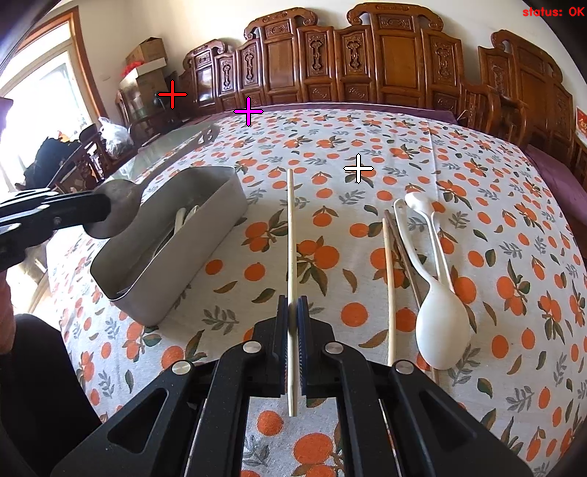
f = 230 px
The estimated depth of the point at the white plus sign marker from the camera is 0.311 meters.
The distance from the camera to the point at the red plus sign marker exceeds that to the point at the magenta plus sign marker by 0.300 meters.
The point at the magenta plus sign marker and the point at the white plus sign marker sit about 1.206 meters from each other.
